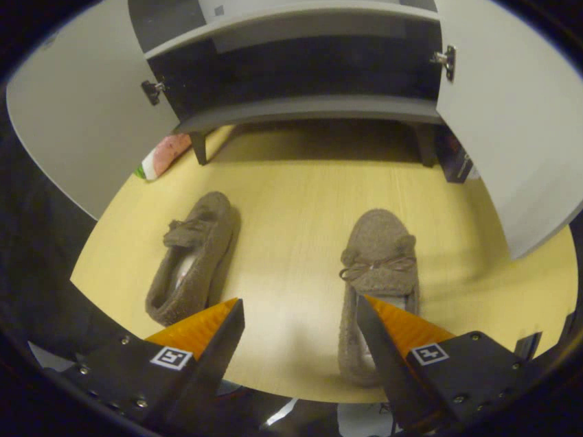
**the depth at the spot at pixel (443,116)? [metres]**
roughly 0.248 metres

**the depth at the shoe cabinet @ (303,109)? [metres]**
roughly 0.313 metres

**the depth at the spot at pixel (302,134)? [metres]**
roughly 0.505 metres

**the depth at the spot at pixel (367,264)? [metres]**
roughly 0.255 metres

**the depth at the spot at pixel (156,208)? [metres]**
roughly 0.451 metres

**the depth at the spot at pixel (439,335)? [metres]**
roughly 0.078 metres

